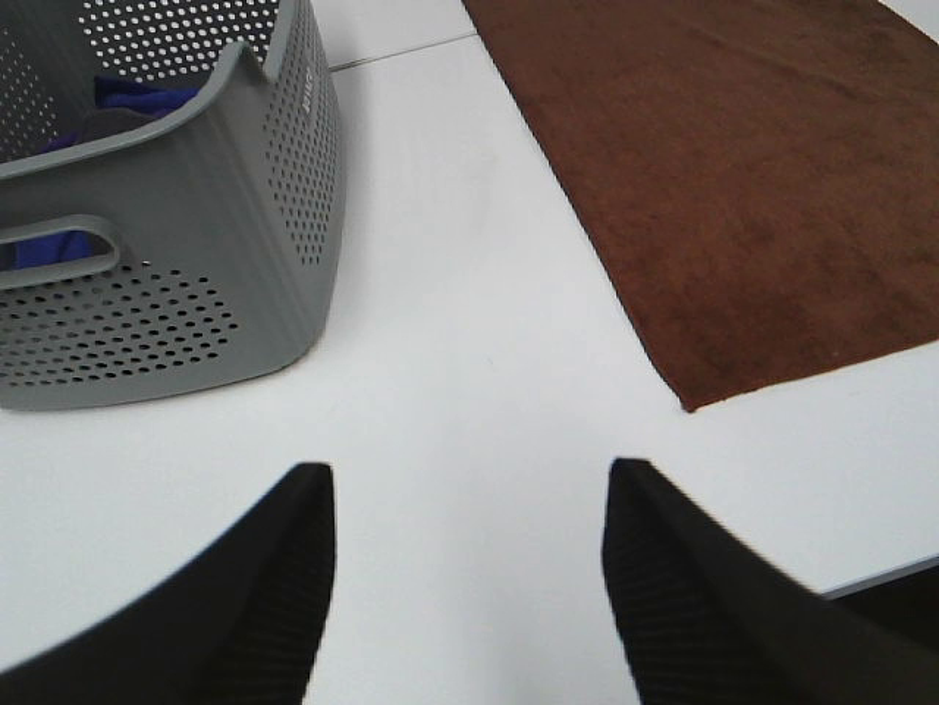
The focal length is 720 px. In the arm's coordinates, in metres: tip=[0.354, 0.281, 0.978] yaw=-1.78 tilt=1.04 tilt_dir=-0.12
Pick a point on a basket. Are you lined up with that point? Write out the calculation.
Basket: pixel (176, 279)
Spot straight below the gripper: below the picture
Error right in the picture: about -0.171 m
Error up in the picture: about 0.202 m
Picture right, in the arm's axes = (cos(yaw), sin(yaw)) = (cos(-1.78), sin(-1.78)) = (-0.208, -0.978)
Picture up, in the arm's axes = (-sin(yaw), cos(yaw)) = (0.978, -0.208)
Move = error right * picture right + error up * picture up = -0.171 * (-0.208, -0.978) + 0.202 * (0.978, -0.208) = (0.233, 0.125) m
New position = tip + move = (0.354, 0.281) + (0.233, 0.125) = (0.587, 0.406) m
Distance to move = sqrt(0.233^2 + 0.125^2) = 0.264 m
Lined up (within 0.02 m)? 0.264 >= 0.02, so no
